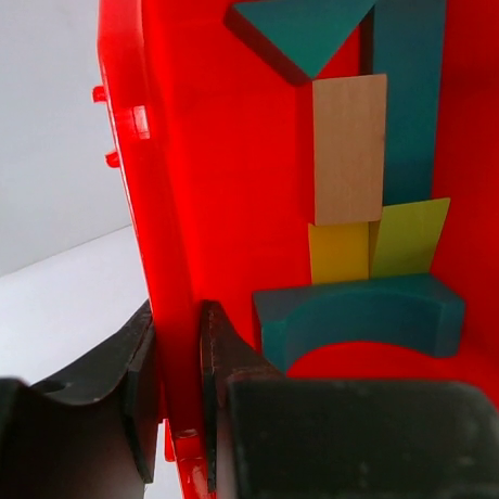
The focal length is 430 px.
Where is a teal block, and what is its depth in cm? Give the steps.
Position in the image: (411, 312)
Edges: (261, 331), (463, 312)
Span in the image = sqrt((463 - 261)^2 + (331 - 312)^2) = 203 px
Physical span: about 8.7 cm
Depth = focal length * physical span / span in the image = 430 * 8.7 / 203 = 18.4 cm
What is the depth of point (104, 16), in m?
0.095
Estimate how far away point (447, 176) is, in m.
0.180
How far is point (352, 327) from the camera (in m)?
0.195
